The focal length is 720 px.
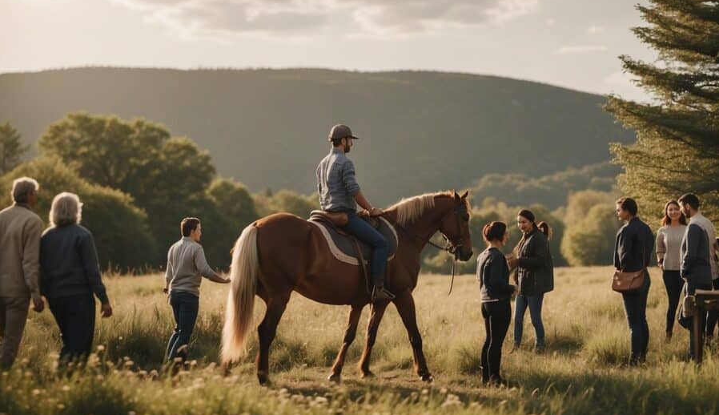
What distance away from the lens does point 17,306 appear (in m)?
7.15

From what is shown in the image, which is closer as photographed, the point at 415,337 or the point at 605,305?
the point at 415,337

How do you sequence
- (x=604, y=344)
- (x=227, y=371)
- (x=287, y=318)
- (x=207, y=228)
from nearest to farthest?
(x=227, y=371)
(x=604, y=344)
(x=287, y=318)
(x=207, y=228)

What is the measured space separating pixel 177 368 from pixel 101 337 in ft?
6.84

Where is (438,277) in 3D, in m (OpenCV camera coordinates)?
(3.64, 3.23, 33.23)

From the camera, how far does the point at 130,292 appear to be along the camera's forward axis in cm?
1868

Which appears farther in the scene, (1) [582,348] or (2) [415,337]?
(1) [582,348]

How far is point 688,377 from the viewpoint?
7363 mm

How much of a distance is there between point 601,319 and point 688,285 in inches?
155

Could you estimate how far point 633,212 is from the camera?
10004 millimetres

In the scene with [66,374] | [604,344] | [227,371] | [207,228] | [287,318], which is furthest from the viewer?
[207,228]

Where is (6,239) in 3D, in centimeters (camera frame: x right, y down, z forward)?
(-348, 32, 717)

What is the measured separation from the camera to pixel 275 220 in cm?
873

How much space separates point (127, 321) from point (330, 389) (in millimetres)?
4349

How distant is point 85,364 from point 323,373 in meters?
3.83

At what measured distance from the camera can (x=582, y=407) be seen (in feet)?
22.8

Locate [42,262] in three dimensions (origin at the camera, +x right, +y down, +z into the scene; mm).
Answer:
(-3179, 550, 7288)

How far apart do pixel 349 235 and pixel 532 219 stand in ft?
10.6

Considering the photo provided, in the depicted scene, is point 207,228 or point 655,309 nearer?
point 655,309

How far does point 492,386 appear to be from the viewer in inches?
343

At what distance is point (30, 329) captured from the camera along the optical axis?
1077 cm

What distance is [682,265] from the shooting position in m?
9.83

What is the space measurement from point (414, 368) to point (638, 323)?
3234 millimetres
